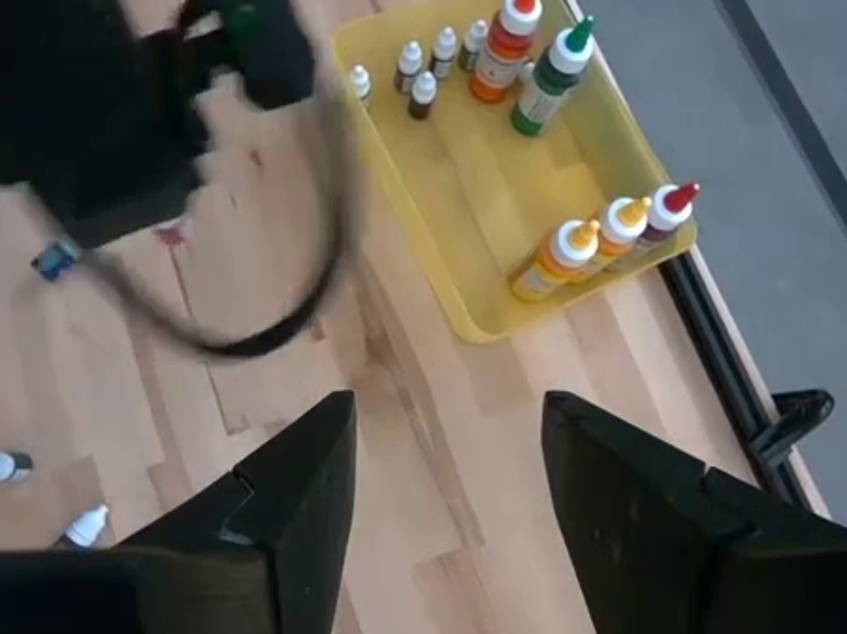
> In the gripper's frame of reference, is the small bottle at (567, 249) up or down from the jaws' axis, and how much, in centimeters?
4.0 down
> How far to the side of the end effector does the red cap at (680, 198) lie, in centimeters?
17.0 right
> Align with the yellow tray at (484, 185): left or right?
right
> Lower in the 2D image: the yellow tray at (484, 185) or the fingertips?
the fingertips
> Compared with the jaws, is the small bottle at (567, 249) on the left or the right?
right
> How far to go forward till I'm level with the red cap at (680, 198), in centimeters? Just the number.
30.4
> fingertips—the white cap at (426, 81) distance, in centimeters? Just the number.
41.0
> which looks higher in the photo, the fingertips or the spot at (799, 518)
the fingertips
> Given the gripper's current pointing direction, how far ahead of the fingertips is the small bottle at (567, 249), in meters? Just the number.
0.282
